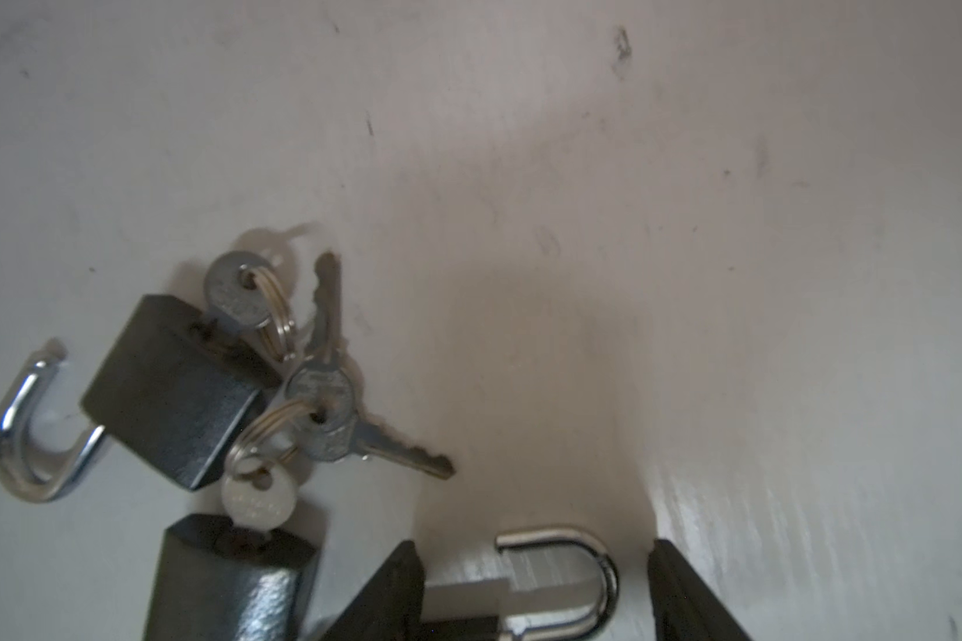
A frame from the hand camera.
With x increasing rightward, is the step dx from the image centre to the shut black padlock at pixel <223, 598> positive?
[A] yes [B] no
[B] no

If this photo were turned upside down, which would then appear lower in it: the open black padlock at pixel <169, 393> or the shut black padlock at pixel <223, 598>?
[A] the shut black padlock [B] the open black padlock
[B] the open black padlock

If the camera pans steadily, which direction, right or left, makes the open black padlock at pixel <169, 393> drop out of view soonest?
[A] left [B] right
[B] right

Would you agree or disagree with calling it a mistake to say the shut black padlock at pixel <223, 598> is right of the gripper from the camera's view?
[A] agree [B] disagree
[A] agree

